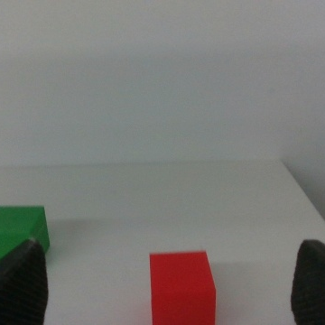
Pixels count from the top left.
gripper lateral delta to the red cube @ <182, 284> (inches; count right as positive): 0.7
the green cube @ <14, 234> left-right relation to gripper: left
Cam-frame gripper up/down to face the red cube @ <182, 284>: down
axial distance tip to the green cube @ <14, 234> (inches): 9.4
